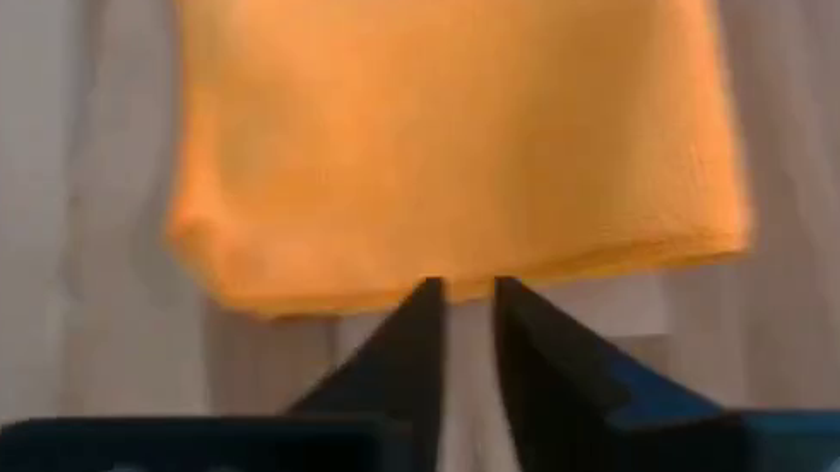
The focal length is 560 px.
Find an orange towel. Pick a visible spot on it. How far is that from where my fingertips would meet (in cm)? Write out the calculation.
Where the fingertips would meet: pixel (474, 300), depth ≈ 10.9 cm
Orange towel: pixel (459, 112), depth ≈ 15.7 cm
Forward = object depth − fingertip depth = 15.7 − 10.9 = 4.8 cm
Right of the fingertips ≈ 0.0 cm
Down from the fingertips ≈ -4.5 cm
Total distance = √(forward² + right² + down²) = √(4.8² + 0.0² + (-4.5)²) = 6.6 cm
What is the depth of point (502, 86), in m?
0.155
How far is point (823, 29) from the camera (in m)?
0.139
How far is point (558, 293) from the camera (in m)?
0.148
